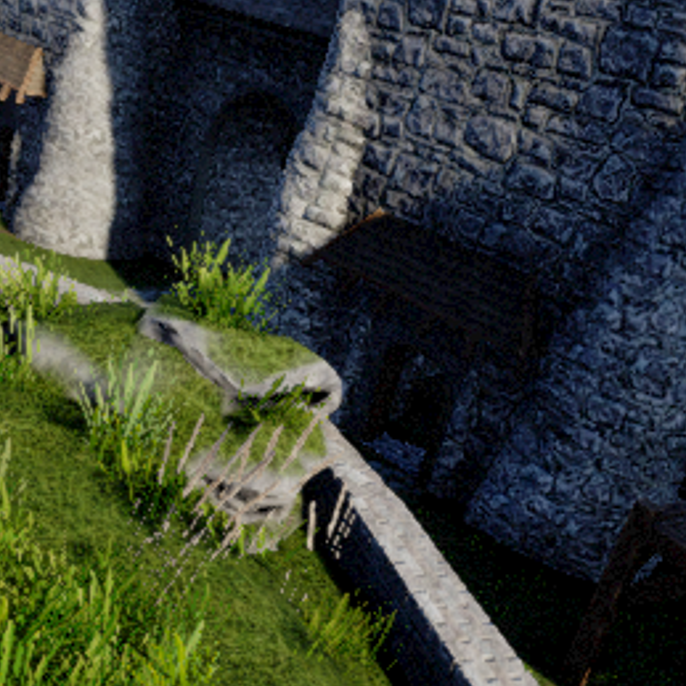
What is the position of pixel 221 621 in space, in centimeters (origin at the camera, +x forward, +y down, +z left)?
(530, 179, 77)

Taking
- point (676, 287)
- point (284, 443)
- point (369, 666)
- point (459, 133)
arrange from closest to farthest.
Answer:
point (369, 666), point (284, 443), point (676, 287), point (459, 133)

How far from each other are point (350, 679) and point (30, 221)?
25.9 metres

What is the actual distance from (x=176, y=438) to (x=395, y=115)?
43.7 feet

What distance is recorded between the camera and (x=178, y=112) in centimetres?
2931

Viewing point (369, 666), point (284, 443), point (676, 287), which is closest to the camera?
point (369, 666)

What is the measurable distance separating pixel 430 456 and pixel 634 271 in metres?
6.24

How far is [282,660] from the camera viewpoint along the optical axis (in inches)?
200

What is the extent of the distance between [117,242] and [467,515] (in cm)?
1709

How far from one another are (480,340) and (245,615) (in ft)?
42.3

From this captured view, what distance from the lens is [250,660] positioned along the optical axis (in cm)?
503

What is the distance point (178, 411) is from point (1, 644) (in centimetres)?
316

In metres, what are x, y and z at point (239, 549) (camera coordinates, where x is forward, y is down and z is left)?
(6.25, 1.56, 0.77)

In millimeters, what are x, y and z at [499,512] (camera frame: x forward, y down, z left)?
(16362, 3390, -3090)

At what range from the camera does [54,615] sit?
4500mm

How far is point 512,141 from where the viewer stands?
55.7 feet

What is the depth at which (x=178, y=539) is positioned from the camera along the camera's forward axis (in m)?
6.01

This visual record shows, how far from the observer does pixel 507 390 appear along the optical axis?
17.4 metres

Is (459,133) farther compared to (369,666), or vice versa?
(459,133)

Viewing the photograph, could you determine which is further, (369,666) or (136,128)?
(136,128)

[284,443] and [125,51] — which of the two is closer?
[284,443]

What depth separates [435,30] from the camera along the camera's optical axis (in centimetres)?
1808

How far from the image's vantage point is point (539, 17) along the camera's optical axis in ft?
54.0
